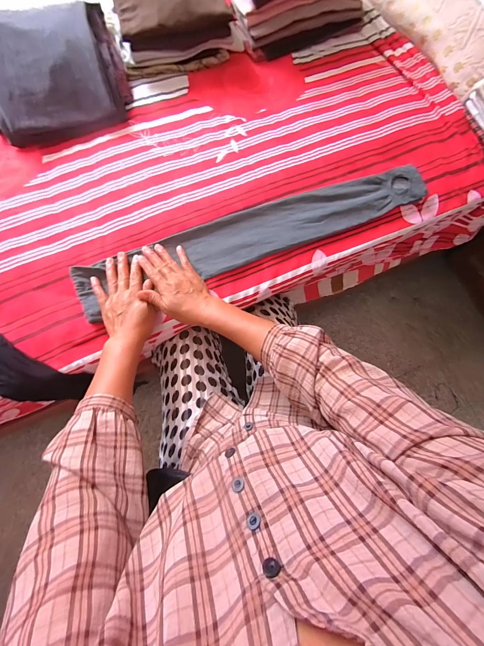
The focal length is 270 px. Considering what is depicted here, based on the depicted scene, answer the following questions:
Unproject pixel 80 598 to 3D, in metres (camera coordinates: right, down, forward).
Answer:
(-0.124, 0.212, 0.220)

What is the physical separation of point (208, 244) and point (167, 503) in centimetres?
41.5

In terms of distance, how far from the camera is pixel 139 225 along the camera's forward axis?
539 millimetres

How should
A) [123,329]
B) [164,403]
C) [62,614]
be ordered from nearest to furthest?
1. [62,614]
2. [123,329]
3. [164,403]

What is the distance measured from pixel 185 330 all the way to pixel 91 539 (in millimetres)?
338

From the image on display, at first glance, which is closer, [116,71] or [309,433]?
[309,433]

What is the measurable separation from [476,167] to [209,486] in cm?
79.3

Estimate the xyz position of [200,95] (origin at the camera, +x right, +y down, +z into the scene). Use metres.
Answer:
(-0.093, -0.517, 0.601)

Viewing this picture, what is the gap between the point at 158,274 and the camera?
0.498 meters

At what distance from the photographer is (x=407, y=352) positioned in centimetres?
96.5

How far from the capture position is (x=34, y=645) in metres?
0.195

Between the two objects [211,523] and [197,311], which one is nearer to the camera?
[211,523]

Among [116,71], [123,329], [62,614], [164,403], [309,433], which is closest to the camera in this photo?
[62,614]

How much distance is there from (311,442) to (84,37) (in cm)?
81.4

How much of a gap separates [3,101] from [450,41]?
3.113 feet

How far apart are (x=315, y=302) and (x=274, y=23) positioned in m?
0.743

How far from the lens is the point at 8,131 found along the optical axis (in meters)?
0.540

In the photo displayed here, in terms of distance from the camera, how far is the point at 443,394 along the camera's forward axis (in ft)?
3.085

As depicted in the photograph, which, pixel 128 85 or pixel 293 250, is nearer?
pixel 293 250

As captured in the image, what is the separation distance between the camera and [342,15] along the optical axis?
0.613 meters

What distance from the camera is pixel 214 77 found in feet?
2.015

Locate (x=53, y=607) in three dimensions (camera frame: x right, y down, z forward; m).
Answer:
(-0.139, 0.210, 0.212)

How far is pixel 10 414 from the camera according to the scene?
605mm
